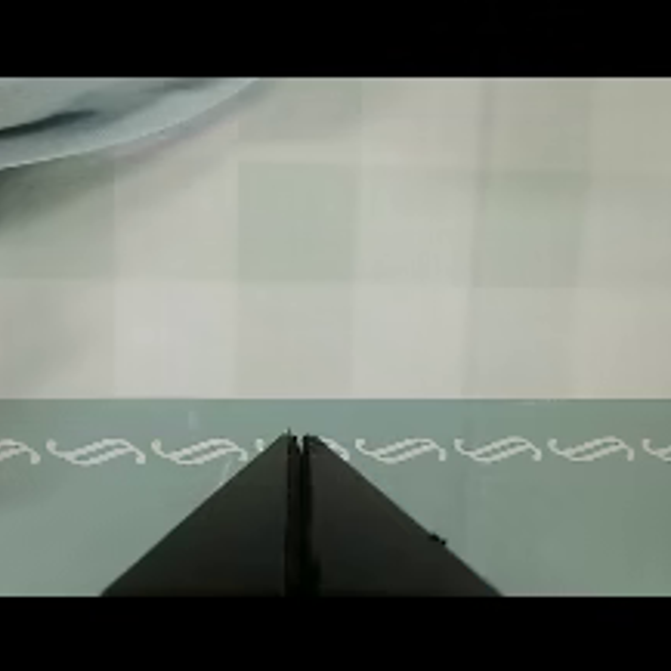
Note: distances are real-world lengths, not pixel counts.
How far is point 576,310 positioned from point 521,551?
0.090 meters

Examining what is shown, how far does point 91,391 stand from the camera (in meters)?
0.245

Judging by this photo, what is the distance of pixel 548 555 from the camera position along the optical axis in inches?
10.75

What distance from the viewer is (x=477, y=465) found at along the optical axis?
26.4 centimetres

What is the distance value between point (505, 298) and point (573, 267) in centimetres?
2.5

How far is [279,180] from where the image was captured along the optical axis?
0.791 feet

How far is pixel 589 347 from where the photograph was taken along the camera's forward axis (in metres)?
0.262

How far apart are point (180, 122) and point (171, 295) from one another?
5.5cm

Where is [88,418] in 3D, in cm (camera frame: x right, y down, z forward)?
(-8.3, 2.8, 24.6)

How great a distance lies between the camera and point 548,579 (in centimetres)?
27.5

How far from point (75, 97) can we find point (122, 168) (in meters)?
0.025

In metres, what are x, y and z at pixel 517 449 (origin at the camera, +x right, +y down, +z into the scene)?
(0.065, 0.041, 0.265)

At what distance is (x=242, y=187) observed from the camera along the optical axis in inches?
9.44

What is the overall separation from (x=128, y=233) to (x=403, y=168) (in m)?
0.092

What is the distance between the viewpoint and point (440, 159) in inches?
9.67

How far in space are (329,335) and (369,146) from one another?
0.207 ft

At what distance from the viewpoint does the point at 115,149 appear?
0.233 meters

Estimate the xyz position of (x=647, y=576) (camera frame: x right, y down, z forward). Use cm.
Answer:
(11.7, 9.0, 27.9)
